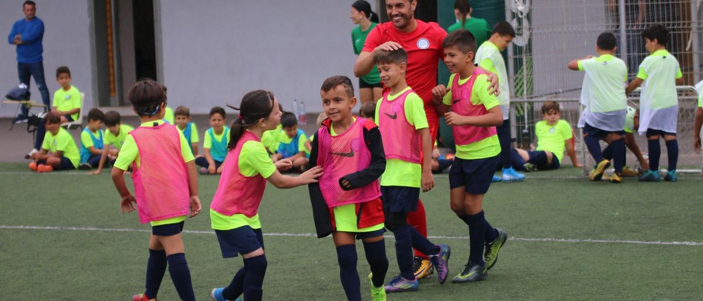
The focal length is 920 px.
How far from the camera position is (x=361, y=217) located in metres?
4.86

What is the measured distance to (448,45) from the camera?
555 cm

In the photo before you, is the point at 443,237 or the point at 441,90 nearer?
the point at 441,90

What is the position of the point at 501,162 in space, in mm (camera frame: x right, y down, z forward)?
(1728, 142, 10570)

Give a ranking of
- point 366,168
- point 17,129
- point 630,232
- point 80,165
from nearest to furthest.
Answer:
point 366,168 < point 630,232 < point 80,165 < point 17,129

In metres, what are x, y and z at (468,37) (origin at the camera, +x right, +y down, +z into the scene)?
(0.71, -0.68, 5.54)

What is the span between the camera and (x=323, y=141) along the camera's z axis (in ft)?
16.0

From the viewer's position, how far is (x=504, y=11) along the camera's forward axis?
11.7 m

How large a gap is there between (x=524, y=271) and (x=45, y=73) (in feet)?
58.4

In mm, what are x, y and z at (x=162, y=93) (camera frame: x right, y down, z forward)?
(-1062, -319, 5156)

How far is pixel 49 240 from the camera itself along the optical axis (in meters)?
7.58

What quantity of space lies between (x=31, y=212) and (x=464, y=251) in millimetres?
4698

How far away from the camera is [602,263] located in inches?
236

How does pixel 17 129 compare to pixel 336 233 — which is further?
pixel 17 129

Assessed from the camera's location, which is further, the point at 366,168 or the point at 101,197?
the point at 101,197

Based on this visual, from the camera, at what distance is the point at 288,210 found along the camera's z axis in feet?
29.0

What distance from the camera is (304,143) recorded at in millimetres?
12008

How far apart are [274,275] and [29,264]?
1899 mm

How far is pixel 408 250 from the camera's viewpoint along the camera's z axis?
5348 mm

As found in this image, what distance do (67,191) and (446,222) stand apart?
496 cm

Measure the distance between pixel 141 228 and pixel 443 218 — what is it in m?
2.66

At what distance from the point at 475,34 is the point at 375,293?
6.32 m

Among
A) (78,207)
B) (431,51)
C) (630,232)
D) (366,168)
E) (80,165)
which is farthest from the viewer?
(80,165)
